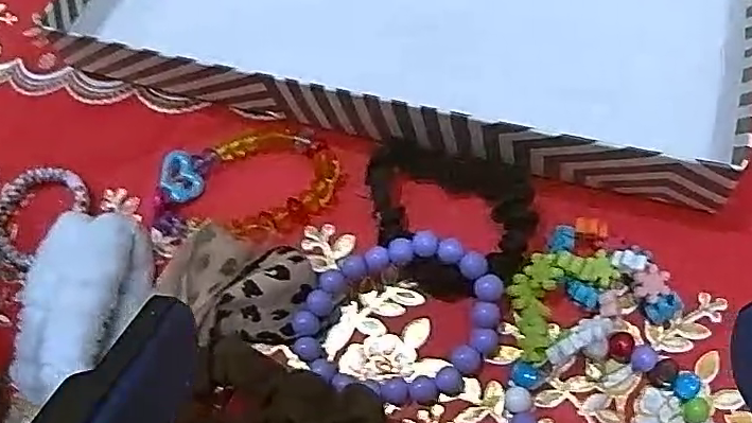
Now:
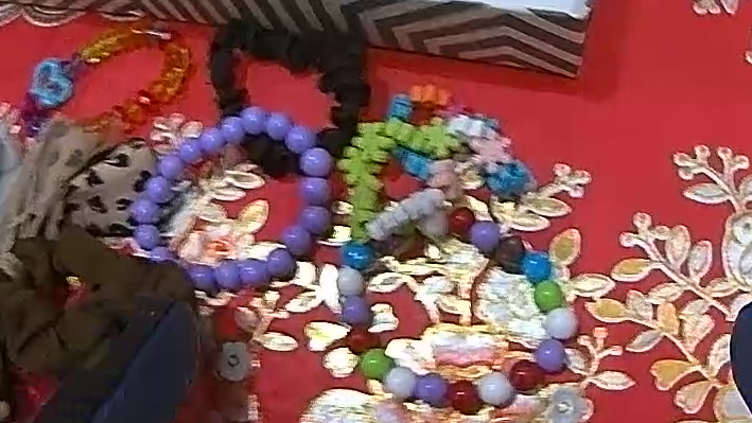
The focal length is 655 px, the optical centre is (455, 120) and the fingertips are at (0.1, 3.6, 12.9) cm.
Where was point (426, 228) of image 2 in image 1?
[591, 351]
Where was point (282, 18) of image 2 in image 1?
[447, 143]
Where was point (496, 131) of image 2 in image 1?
[654, 265]
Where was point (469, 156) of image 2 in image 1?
[628, 285]
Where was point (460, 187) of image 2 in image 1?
[620, 313]
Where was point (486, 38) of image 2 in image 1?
[647, 179]
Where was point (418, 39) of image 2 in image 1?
[581, 174]
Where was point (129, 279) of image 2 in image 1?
[310, 398]
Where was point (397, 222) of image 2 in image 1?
[573, 348]
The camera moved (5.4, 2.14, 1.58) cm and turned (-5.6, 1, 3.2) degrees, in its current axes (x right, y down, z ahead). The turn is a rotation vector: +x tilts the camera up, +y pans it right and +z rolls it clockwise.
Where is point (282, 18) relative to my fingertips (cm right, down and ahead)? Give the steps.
Match in image 1: (447, 143)
Lens distortion: small
With the camera's turn undone = (447, 143) rotated by (5.6, -1, -3.2) degrees = (435, 80)
Disparity in x = 435 - 282 = 153 px
Pixels from centre = 435 - 455 = -20 px
Depth = (focal length * move right - pixels from centre * move ahead) / disparity = (655 * 5.4 - (-20) * 1.58) / 153 = (3537 - (-31.6)) / 153 = 3568.6 / 153 = 23.3 cm
Right of the camera ≈ -6.4 cm
Down from the camera ≈ -3.7 cm
Offset = (right, down, depth) - fingertips = (-6.4, -3.7, 23.3) - (0.1, 3.6, 12.9) = (-6.5, -7.3, 10.4) cm
Is that point where the fingertips would close? no
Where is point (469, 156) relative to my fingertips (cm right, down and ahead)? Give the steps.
Match in image 1: (628, 285)
Lens distortion: small
With the camera's turn undone = (628, 285) rotated by (5.6, -1, -3.2) degrees = (620, 209)
Disparity in x = 620 - 469 = 151 px
Pixels from centre = 620 - 455 = 165 px
Depth = (focal length * move right - pixels from centre * move ahead) / disparity = (655 * 5.4 - 165 * 1.58) / 151 = (3537 - 260.7) / 151 = 3276.3 / 151 = 21.7 cm
Right of the camera = (x - centre x) * depth / focal length = (469 - 455) * 21.7 / 655 = 0.5 cm
Down from the camera = (y - centre y) * depth / focal length = (156 - 120) * 21.7 / 655 = 1.2 cm
Offset = (right, down, depth) - fingertips = (0.5, 1.2, 21.7) - (0.1, 3.6, 12.9) = (0.4, -2.4, 8.8) cm
Is that point where the fingertips would close? no
